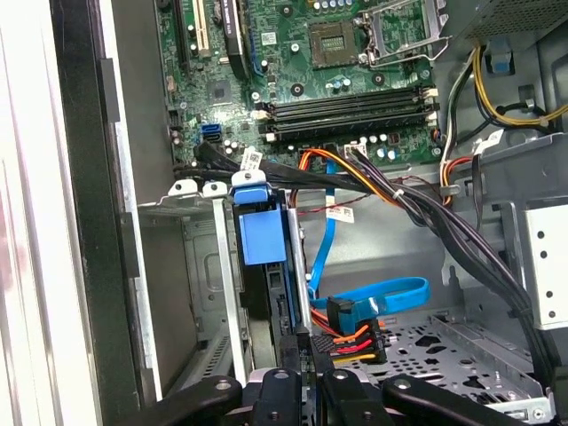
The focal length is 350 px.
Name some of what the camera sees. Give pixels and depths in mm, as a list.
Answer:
- disk (264, 232): 181 mm

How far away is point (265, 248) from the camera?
18.1 cm

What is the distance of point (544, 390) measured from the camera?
188 millimetres

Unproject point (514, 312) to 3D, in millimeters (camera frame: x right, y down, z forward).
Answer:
(139, 58, 209)

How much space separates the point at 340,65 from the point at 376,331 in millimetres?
243

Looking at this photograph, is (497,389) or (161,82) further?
(161,82)

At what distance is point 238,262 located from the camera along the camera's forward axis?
0.617 ft

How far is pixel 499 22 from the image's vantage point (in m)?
0.274

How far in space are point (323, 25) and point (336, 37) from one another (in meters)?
0.017

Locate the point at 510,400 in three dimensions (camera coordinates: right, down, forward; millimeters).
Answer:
(123, 99, 187)

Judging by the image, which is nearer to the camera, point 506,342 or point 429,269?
point 506,342

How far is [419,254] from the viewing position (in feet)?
1.109

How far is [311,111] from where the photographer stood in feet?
1.038

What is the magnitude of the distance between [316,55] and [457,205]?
0.601 ft

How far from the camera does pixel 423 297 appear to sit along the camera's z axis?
190 millimetres

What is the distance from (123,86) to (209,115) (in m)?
0.150

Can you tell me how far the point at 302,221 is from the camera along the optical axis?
1.117 ft

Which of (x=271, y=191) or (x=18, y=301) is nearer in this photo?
(x=271, y=191)
